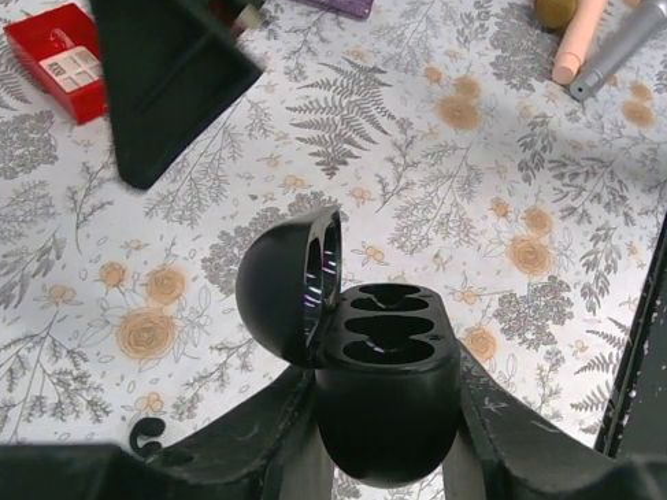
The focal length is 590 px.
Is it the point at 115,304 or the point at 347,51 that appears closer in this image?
the point at 115,304

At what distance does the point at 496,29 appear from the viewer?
679mm

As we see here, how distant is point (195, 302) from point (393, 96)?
0.291 metres

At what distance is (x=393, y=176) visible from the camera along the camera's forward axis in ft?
1.789

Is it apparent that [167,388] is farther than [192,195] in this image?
No

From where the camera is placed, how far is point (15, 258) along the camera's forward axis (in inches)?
18.01

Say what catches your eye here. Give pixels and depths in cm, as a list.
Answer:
- red box (60, 59): 55.9 cm
- black case (382, 367): 9.0 cm

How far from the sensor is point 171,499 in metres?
0.045

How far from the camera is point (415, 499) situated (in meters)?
0.399

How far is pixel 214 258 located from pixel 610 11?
605 millimetres

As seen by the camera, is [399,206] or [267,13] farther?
[267,13]

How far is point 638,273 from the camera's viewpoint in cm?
52.4

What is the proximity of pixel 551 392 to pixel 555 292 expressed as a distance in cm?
9.4

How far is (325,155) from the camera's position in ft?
1.790

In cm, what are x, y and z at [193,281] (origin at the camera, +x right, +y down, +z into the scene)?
(-10.5, 2.5, 46.5)

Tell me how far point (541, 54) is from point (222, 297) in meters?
0.467

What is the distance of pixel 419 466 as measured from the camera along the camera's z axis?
91 mm

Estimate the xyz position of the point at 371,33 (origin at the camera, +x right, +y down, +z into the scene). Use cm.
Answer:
(4.3, -23.2, 64.3)
